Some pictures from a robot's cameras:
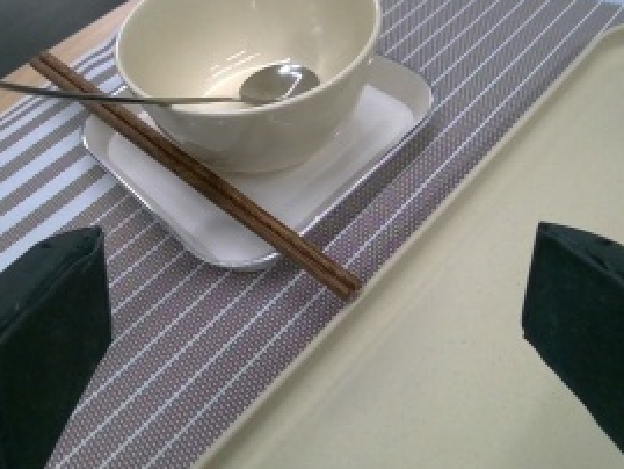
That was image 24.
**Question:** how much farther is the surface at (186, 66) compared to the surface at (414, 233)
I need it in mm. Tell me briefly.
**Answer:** Close to 42 millimetres.

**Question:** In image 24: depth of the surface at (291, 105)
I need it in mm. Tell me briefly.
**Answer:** Maybe 192 millimetres.

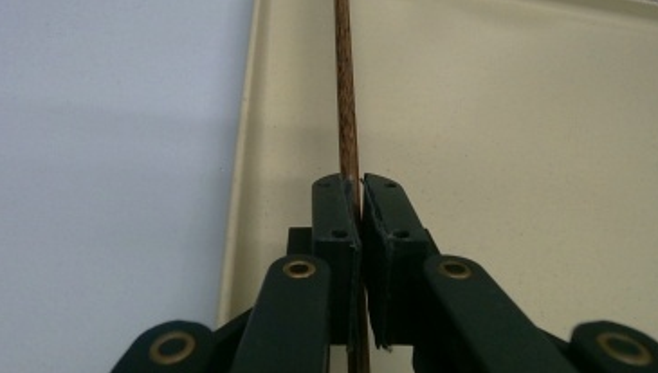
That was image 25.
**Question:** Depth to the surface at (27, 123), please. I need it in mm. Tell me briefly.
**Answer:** Maybe 128 millimetres.

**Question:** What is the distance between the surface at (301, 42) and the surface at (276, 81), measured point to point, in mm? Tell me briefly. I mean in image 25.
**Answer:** The distance is about 31 millimetres.

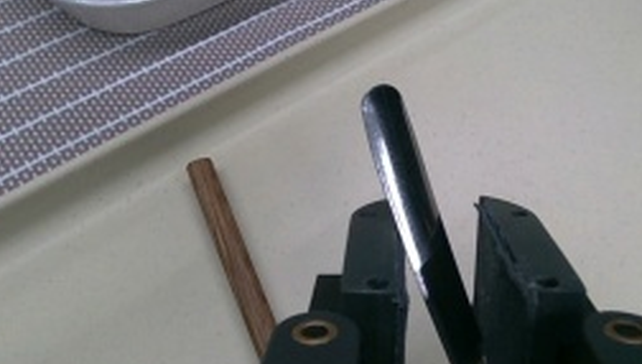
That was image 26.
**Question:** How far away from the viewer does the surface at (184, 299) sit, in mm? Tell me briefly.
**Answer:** Around 137 millimetres.

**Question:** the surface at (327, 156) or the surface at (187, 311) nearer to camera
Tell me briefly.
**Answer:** It's the surface at (187, 311).

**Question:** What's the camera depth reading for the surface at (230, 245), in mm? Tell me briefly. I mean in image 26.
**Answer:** About 140 millimetres from the camera.

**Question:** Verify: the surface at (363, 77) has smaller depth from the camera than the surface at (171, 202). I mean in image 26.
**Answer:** nope

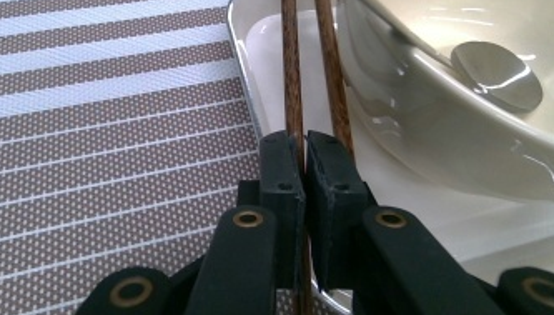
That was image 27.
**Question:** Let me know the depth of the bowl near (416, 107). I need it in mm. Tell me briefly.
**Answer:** Depth: 91 millimetres.

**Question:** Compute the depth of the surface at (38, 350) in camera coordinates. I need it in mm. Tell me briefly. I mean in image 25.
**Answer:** Estimated at 93 millimetres.

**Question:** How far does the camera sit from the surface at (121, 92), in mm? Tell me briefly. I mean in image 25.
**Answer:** Estimated at 145 millimetres.

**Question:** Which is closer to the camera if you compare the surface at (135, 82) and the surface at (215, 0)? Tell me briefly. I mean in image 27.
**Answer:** The surface at (135, 82) is in front.

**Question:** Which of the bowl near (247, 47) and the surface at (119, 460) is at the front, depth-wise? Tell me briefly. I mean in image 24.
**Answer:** That's the surface at (119, 460).

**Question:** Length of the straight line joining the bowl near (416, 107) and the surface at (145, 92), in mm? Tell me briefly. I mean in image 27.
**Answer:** Estimated: 109 millimetres.

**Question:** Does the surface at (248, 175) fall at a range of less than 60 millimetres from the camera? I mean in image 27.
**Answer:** nope

